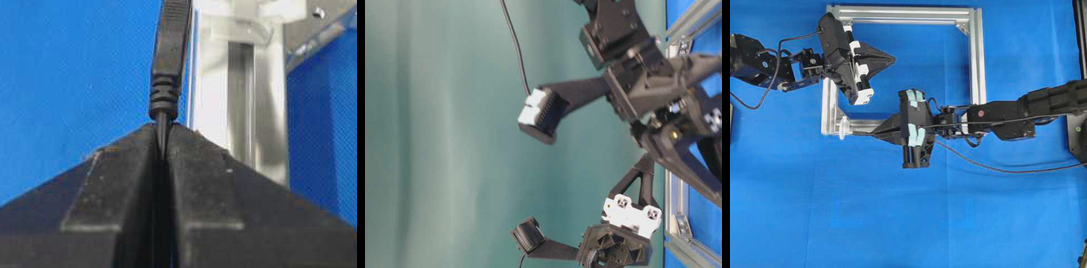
Estimate the camera's range to the spot at (196,171). (in cm)
Approx. 11.0 cm

Estimate the camera's range to the spot at (311,62). (in cm)
Approx. 25.3 cm

Estimate the camera's range to the spot at (240,50). (in cm)
Approx. 22.2 cm

Estimate the camera's range to the spot at (224,50). (in cm)
Approx. 21.9 cm

Estimate the camera's range to the spot at (102,52). (in cm)
Approx. 25.2 cm

Estimate the camera's range to the spot at (34,150). (in cm)
Approx. 23.3 cm

